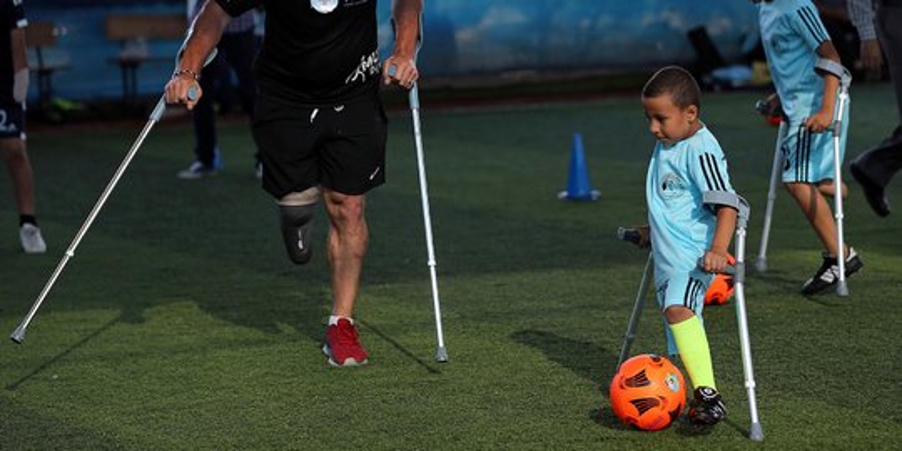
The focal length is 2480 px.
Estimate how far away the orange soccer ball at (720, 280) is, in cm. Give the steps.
Edges: (733, 257), (705, 305)
Actual span ~ 28.0 cm
Apparent span = sqrt((733 - 705)**2 + (305 - 257)**2) = 56 px
Distance from the camera = focal length * actual span / apparent span = 2480 * 28.0 / 56 = 1240.0 cm
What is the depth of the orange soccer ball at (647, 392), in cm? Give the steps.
Edges: (608, 392), (686, 392)
Actual span ~ 28.3 cm
Apparent span = 686 - 608 = 78 px
Distance from the camera = focal length * actual span / apparent span = 2480 * 28.3 / 78 = 899.8 cm
